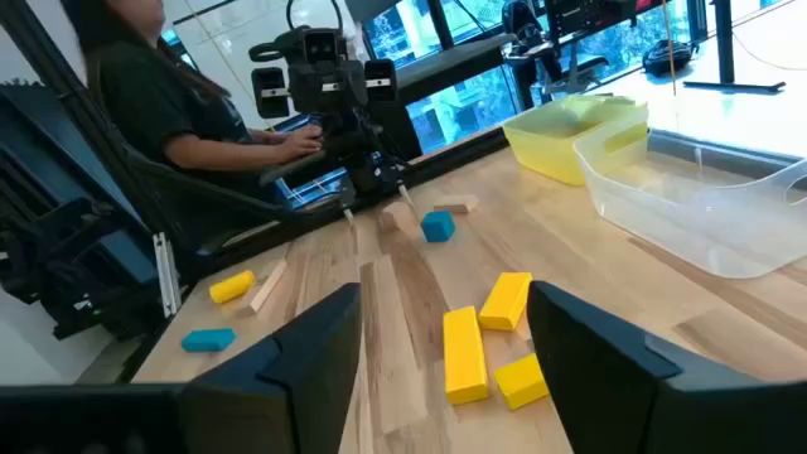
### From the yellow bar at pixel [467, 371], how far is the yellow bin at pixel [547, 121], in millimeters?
514

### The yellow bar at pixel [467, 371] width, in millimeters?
29

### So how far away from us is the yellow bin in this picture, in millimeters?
684

